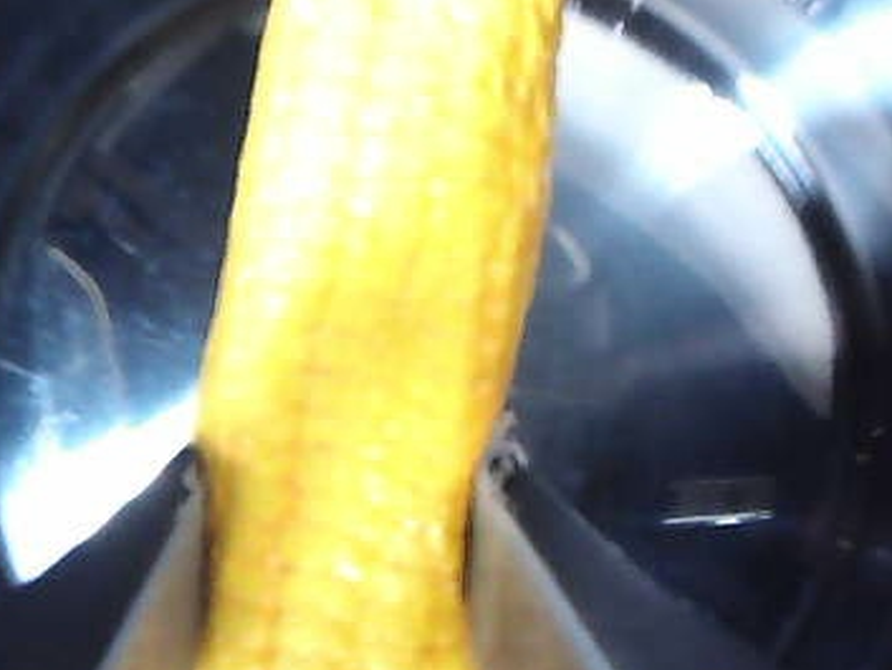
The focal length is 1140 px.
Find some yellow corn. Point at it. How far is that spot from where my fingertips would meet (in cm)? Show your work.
Where the fingertips would meet: at (360, 527), depth ≈ 12.3 cm
Yellow corn: at (395, 158), depth ≈ 11.8 cm
Forward = object depth - fingertip depth = 11.8 - 12.3 = -0.5 cm
Right of the fingertips ≈ 0.4 cm
Down from the fingertips ≈ -4.0 cm
Distance = sqrt(forward^2 + right^2 + down^2) = sqrt((-0.5)^2 + 0.4^2 + (-4.0)^2) = 4.1 cm
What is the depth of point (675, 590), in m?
0.182
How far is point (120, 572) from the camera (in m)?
0.098
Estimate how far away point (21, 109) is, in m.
0.174
